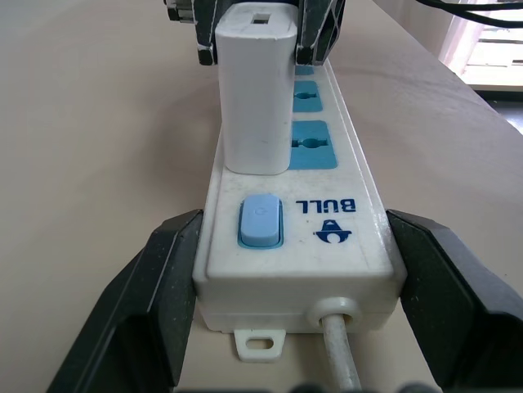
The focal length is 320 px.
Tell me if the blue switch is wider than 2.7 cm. No.
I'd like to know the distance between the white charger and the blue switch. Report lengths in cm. Best guess: 3.8 cm.
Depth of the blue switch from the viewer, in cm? About 9.3 cm.
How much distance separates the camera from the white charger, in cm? The white charger sits about 9.0 cm away.
